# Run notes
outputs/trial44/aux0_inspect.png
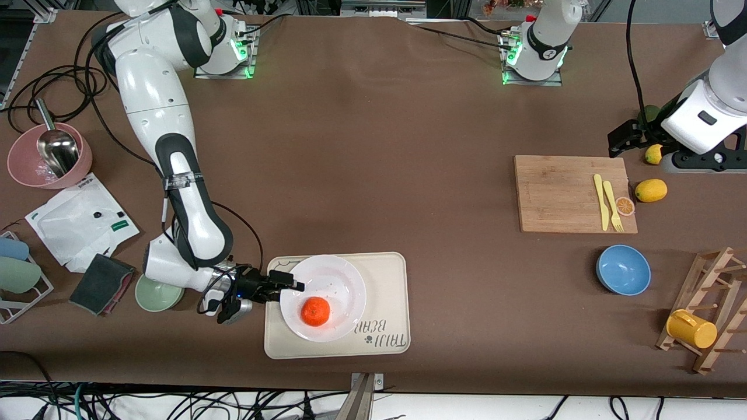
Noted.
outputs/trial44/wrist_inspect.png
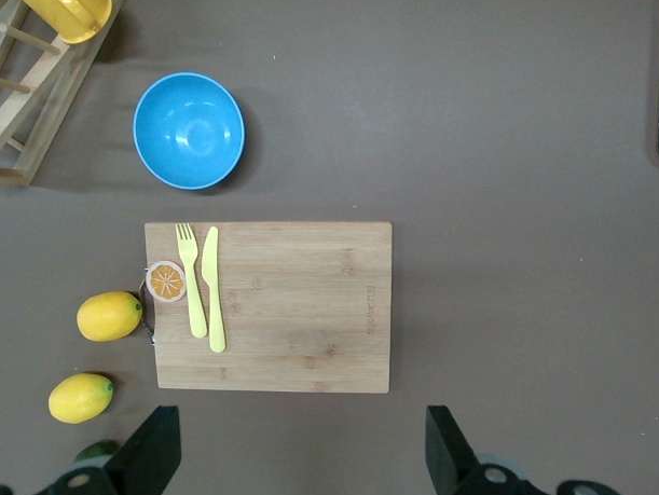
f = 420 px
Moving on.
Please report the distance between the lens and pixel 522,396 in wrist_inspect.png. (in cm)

57.6

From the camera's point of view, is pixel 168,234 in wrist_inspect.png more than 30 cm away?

yes

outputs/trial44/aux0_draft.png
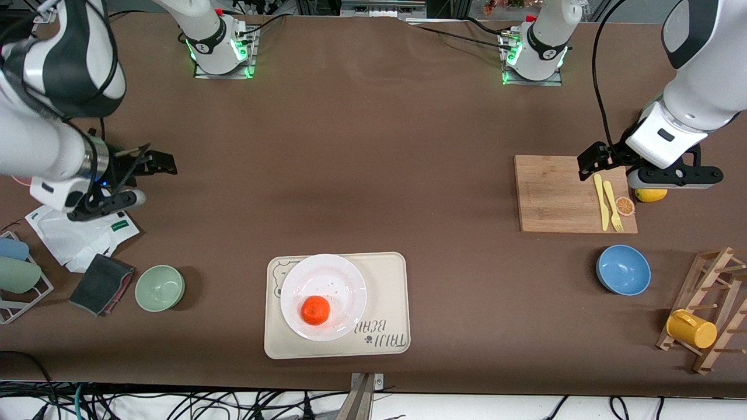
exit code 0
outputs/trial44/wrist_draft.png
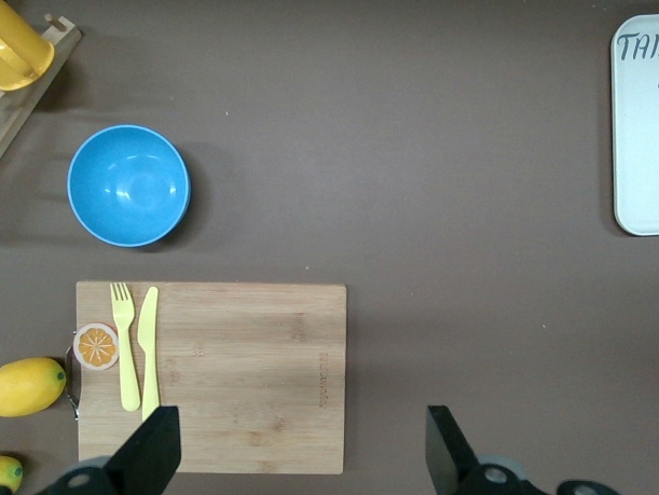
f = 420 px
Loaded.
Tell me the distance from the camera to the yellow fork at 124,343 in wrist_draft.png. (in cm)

49.8

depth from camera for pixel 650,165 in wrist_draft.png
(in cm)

51.9

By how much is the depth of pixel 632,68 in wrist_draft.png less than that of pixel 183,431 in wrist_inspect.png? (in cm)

9.0

